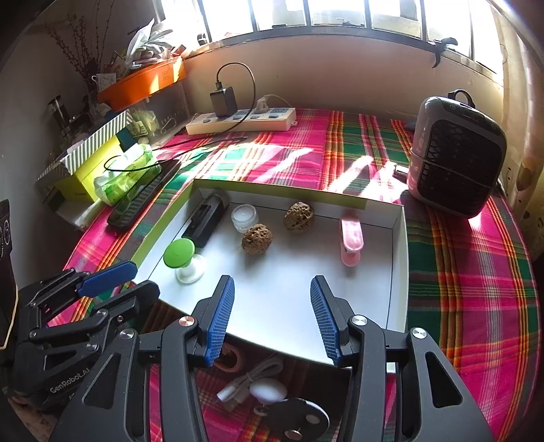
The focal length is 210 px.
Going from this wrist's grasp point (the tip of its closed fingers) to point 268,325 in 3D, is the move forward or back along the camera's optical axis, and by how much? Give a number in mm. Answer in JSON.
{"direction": "forward", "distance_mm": 26}

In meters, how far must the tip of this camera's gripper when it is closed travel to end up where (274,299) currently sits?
0.047

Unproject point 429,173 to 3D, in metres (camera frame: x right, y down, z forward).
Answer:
(0.173, -0.059, 0.173)

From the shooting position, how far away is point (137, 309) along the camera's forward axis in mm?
110

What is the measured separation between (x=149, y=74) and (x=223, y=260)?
0.488 meters

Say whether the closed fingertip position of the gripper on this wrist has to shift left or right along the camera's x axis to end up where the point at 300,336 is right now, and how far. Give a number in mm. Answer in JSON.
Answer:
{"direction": "right", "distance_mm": 22}

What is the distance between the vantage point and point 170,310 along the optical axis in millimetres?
174

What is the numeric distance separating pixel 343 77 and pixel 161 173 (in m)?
0.450

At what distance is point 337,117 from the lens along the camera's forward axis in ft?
1.297

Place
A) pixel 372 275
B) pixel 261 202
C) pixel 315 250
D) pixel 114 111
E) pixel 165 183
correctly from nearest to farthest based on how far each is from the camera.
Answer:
pixel 372 275 → pixel 315 250 → pixel 261 202 → pixel 165 183 → pixel 114 111

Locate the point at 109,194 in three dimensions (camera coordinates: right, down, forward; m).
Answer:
(-0.289, -0.061, 0.290)

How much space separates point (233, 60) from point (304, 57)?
18.9 cm

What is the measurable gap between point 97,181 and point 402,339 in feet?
1.490

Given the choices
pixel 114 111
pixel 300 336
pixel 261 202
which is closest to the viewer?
pixel 300 336

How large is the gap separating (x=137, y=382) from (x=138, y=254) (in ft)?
0.532

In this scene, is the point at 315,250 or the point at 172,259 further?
the point at 315,250

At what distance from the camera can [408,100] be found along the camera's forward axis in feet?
1.134

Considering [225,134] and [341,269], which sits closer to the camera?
[341,269]

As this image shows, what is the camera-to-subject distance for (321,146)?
31.8cm

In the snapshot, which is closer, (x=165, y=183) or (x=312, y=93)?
(x=165, y=183)

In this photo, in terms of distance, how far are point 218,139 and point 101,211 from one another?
28.2 centimetres

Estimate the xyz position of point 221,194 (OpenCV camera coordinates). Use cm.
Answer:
(-5.9, -4.1, 24.7)

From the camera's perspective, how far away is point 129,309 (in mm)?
103

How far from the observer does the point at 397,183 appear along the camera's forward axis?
0.778ft

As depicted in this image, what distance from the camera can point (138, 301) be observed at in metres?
0.115

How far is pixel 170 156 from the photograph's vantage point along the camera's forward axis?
0.381 metres

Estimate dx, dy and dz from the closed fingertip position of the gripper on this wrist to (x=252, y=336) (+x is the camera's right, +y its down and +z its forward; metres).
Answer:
(-0.016, 0.050, 0.022)
